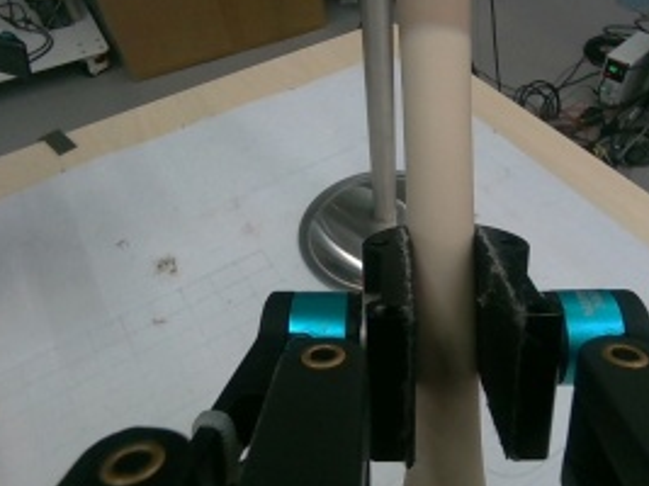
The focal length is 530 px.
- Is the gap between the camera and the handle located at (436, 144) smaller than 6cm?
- no
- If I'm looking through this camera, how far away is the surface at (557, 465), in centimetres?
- 30.3cm
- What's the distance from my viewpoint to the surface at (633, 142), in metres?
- 1.414m
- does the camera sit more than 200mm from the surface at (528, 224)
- yes
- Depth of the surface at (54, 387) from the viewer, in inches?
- 15.1in
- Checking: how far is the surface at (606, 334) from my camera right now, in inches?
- 2.9in
